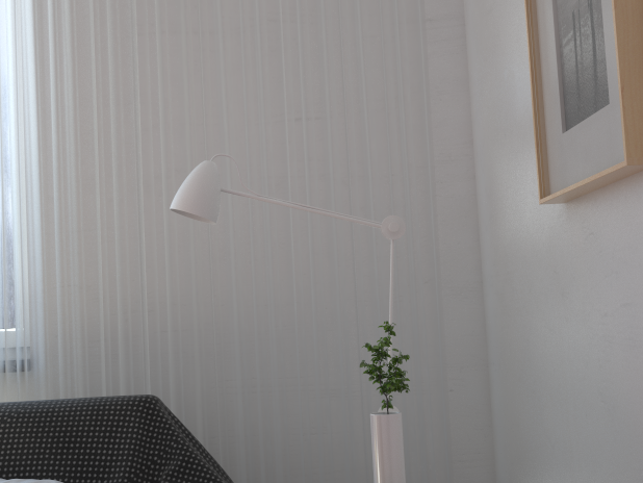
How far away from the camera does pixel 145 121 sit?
2416mm

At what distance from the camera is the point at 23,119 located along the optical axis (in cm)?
236

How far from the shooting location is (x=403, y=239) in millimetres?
2409

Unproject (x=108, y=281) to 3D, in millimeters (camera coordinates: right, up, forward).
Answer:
(-543, -102, 2342)

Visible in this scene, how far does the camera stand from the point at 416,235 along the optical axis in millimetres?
2430

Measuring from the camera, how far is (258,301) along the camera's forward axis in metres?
2.38

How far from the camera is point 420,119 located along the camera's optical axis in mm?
2442

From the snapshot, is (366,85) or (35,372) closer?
(35,372)

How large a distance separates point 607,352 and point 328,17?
4.11ft

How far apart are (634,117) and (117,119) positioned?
143 cm

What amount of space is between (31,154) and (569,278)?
1382mm

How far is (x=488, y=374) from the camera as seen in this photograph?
2476mm

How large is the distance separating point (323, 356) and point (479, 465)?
51 centimetres

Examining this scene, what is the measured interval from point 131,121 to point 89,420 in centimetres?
79

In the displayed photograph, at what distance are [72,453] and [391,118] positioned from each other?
1.17 meters

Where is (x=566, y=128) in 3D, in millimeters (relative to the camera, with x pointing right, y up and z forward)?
(441, 203, 1674)

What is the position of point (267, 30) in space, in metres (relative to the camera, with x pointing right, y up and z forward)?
(-0.14, 0.55, 2.43)

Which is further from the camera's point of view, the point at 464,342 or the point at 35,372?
the point at 464,342

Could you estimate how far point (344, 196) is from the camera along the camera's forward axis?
241 cm

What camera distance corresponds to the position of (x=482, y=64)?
7.89 feet
